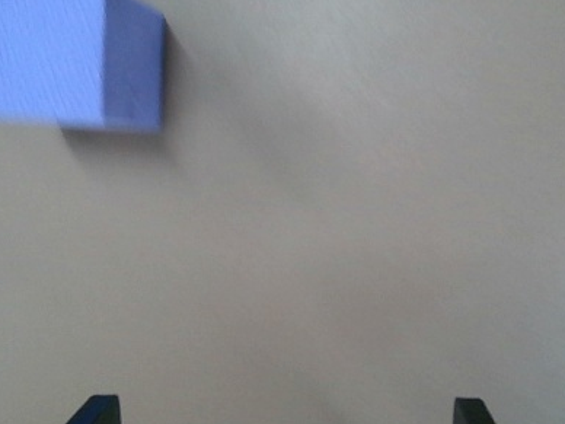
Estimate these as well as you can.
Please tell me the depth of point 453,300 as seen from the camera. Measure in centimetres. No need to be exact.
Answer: It's roughly 28 centimetres from the lens.
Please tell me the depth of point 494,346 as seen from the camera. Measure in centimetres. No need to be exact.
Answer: It's roughly 28 centimetres from the lens.
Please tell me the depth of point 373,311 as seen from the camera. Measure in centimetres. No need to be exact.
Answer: It's roughly 29 centimetres from the lens.
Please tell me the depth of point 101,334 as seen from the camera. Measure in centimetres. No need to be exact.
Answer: It's roughly 32 centimetres from the lens.
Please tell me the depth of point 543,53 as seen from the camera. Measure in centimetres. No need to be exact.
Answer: It's roughly 26 centimetres from the lens.
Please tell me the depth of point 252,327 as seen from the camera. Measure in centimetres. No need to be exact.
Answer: It's roughly 30 centimetres from the lens.
